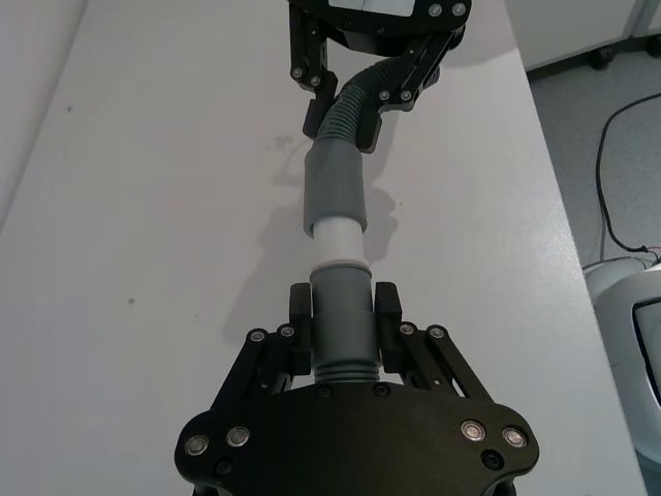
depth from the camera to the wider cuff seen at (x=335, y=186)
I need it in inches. I'd say 7.1 inches.
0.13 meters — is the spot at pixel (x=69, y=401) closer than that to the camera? no
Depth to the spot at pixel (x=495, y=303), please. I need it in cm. Roughly 27.2 centimeters from the viewpoint.
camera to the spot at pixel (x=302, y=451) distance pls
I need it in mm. 101 millimeters, roughly.
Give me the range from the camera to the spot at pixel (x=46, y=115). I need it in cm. Its depth is about 52.9 centimeters.
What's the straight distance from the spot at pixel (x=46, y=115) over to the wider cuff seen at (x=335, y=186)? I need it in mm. Looks like 533 millimeters.
